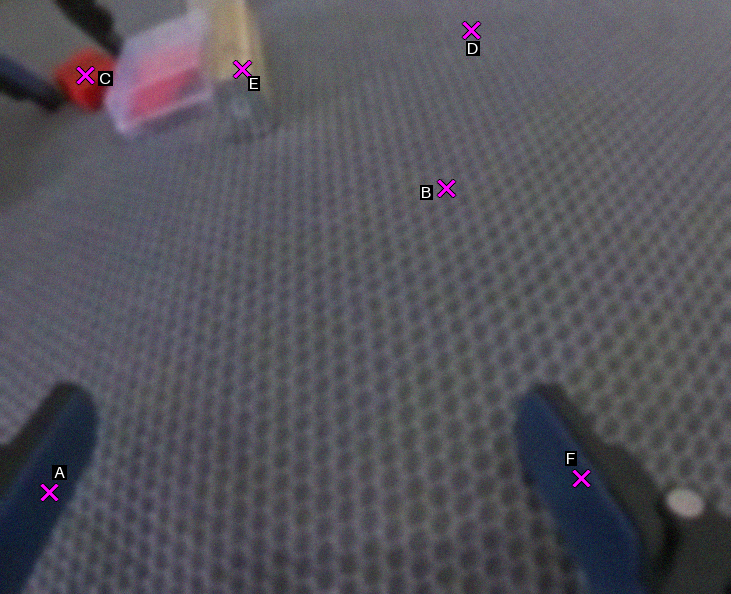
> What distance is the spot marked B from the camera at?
17 centimetres
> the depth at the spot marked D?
23 centimetres
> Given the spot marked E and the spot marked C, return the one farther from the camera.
The spot marked C
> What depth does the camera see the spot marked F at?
9 centimetres
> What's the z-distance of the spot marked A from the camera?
8 centimetres
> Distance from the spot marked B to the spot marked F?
11 centimetres
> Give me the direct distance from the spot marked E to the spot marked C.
13 centimetres
